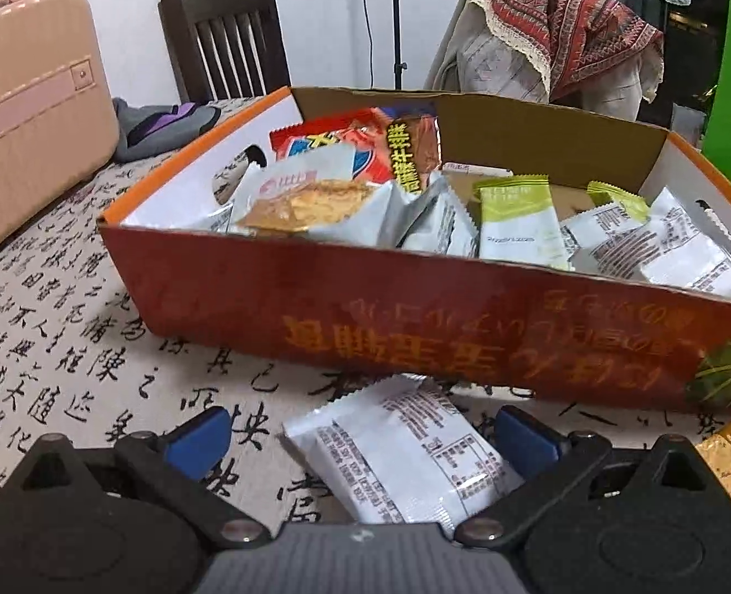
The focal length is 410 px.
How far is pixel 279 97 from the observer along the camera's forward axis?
11.85 inches

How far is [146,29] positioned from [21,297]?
617mm

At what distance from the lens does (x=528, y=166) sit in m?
0.312

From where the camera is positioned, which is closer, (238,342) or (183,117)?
(238,342)

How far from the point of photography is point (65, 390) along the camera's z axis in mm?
172

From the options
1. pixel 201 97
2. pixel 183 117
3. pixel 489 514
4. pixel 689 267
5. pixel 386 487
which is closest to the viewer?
pixel 489 514

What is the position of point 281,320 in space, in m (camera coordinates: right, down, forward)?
(-0.033, 0.009, 0.162)

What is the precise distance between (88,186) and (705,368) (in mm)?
543

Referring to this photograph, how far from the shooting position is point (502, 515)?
0.203 feet

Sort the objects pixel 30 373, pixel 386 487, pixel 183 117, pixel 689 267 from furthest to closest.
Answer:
pixel 183 117
pixel 30 373
pixel 689 267
pixel 386 487

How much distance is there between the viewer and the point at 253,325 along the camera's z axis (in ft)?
0.557

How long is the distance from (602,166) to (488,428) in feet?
0.843

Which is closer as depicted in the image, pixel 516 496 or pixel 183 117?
pixel 516 496

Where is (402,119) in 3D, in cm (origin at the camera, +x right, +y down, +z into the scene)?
(2.2, -10.3, 22.6)

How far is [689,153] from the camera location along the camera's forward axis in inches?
8.77

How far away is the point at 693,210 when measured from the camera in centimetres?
14.8

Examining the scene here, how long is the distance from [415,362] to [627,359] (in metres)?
0.084

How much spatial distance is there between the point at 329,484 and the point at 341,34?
5.809 ft

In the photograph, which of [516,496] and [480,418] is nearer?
[516,496]

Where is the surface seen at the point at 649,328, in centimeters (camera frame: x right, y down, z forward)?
(9.8, 1.0, 11.8)

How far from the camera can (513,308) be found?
0.420 feet

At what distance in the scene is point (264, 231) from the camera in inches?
5.32

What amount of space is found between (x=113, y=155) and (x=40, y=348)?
313 mm
